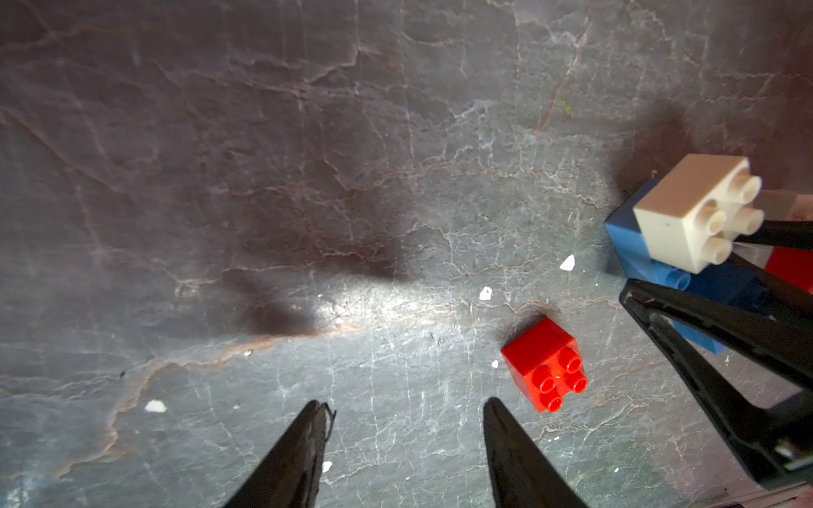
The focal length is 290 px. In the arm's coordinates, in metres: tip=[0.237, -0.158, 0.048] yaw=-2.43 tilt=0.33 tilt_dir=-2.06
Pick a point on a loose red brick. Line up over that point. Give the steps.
Loose red brick: pixel (546, 365)
Where the gripper would land: (378, 342)
Gap right in the picture ≈ 0.079 m
Gap up in the picture ≈ -0.018 m
Picture right, in the arm's axes = (cos(yaw), sin(yaw)) = (cos(-2.43), sin(-2.43)) = (-0.757, -0.653)
Picture up, in the arm's axes = (-sin(yaw), cos(yaw)) = (0.653, -0.757)
Move = gap right * picture right + gap up * picture up = 0.079 * (-0.757, -0.653) + (-0.018) * (0.653, -0.757) = (-0.072, -0.038) m
Target = tip + move = (0.237, -0.158) + (-0.072, -0.038) = (0.165, -0.196) m
Distance to move = sqrt((-0.072)^2 + (-0.038)^2) = 0.081 m
Lined up already (within 0.02 m)? 0.081 >= 0.02, so no
